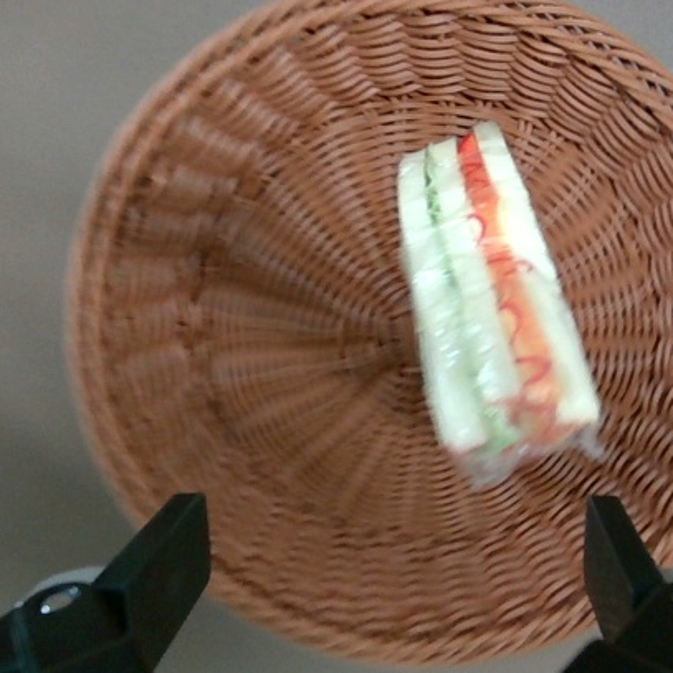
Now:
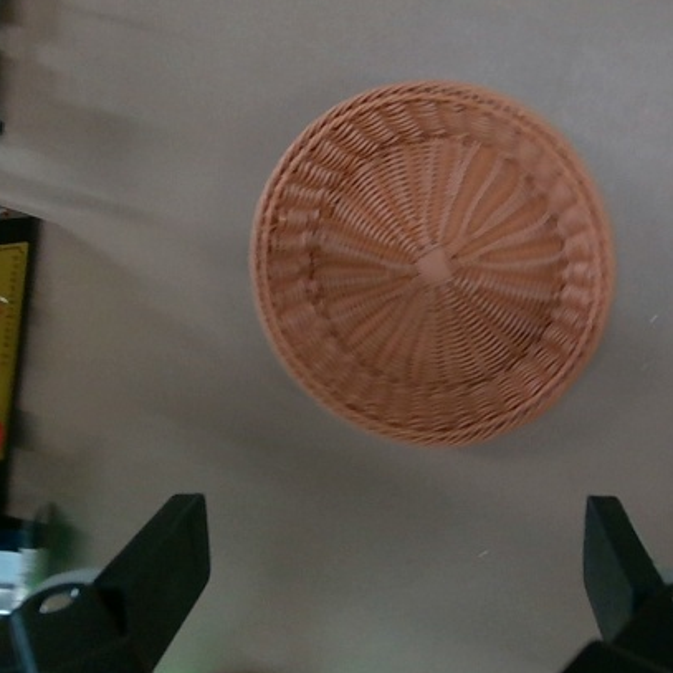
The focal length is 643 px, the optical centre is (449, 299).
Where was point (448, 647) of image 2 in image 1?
out of view
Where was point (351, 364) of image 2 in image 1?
[232, 468]
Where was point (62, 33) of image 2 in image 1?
out of view
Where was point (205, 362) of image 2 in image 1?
out of view
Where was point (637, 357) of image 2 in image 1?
out of view
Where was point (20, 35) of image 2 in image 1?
out of view
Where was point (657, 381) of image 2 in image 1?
out of view
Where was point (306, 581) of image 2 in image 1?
out of view
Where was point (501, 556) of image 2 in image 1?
out of view
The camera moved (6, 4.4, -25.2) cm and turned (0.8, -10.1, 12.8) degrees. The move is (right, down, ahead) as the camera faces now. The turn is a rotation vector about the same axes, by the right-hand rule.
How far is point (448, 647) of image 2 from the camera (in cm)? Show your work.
In image 1: out of view, so can't triangulate
Depth ≈ 63.8 cm
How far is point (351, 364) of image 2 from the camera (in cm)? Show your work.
In image 1: (232, 468)
Lens distortion: small
Corrected for the turn = (232, 468) rotated by (-0.8, 10.1, -12.8) degrees = (392, 501)
Shift in y = 501 - 364 = 137 px
Pixels from centre = 501 - 299 = 202 px
Depth = (focal length · move down - pixels from centre · move ahead) / shift = (643 · 4.4 - 202 · (-25.2)) / 137 = (2829.2 - (-5090.4)) / 137 = 7919.6 / 137 = 57.8 cm
